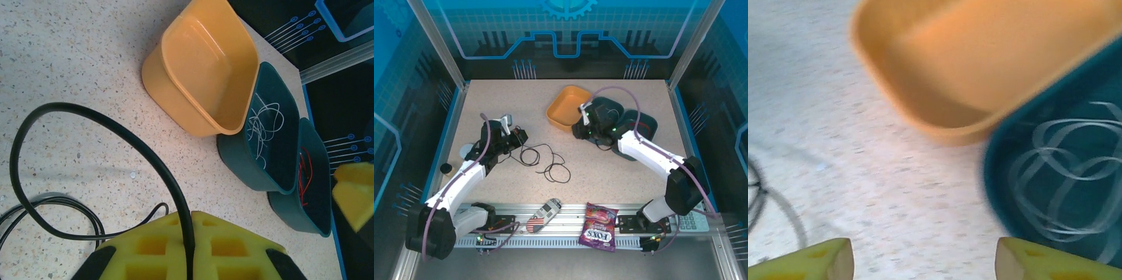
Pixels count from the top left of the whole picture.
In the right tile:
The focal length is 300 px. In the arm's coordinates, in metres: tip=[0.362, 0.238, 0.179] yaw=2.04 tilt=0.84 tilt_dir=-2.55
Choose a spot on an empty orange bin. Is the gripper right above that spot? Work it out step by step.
Empty orange bin: pixel (996, 38)
Spot straight below the gripper: (952, 257)
Offset right in the image ≈ 0.054 m
Offset up in the image ≈ 0.205 m
Image right, in the arm's axes = (cos(yaw), sin(yaw)) = (cos(2.04), sin(2.04)) = (-0.452, 0.892)
Image up, in the arm's axes = (-sin(yaw), cos(yaw)) = (-0.892, -0.452)
Move = offset right × image right + offset up × image up = 0.054 × (-0.452, 0.892) + 0.205 × (-0.892, -0.452) = (-0.207, -0.044) m
Goal = tip + move = (0.362, 0.238) + (-0.207, -0.044) = (0.155, 0.194) m
Length of the move = √((-0.207)² + (-0.044)²) = 0.212 m
Lined up (within 0.02 m)? 0.212 ≥ 0.02, so no
